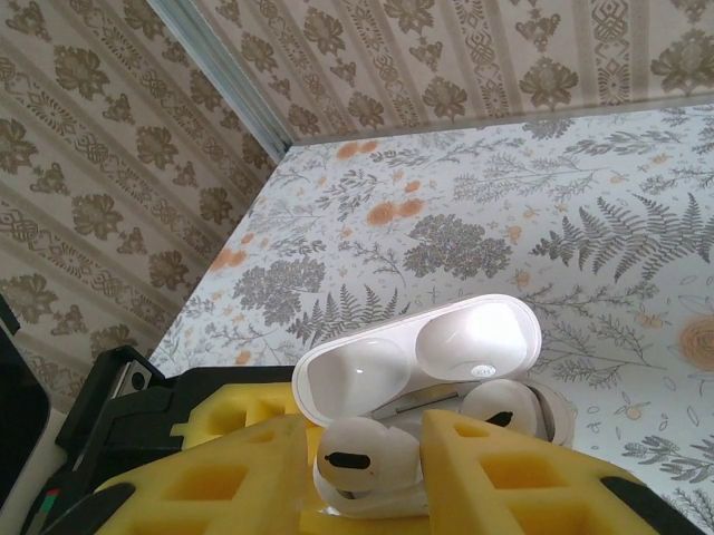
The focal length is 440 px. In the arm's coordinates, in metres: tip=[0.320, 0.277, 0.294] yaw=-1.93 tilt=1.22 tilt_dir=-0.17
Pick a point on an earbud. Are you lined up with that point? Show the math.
Earbud: at (502, 401)
Going straight down, the gripper lands at: (365, 432)
Offset right in the picture ≈ 0.028 m
Offset up in the picture ≈ 0.005 m
Picture right, in the arm's axes = (cos(yaw), sin(yaw)) = (cos(-1.93), sin(-1.93)) = (-0.352, -0.936)
Picture up, in the arm's axes = (-sin(yaw), cos(yaw)) = (0.936, -0.352)
Move = offset right × picture right + offset up × picture up = 0.028 × (-0.352, -0.936) + 0.005 × (0.936, -0.352) = (-0.005, -0.028) m
Goal = tip + move = (0.320, 0.277) + (-0.005, -0.028) = (0.315, 0.249) m
Distance to move = √((-0.005)² + (-0.028)²) = 0.028 m
Lined up (within 0.02 m)? 0.028 ≥ 0.02, so no
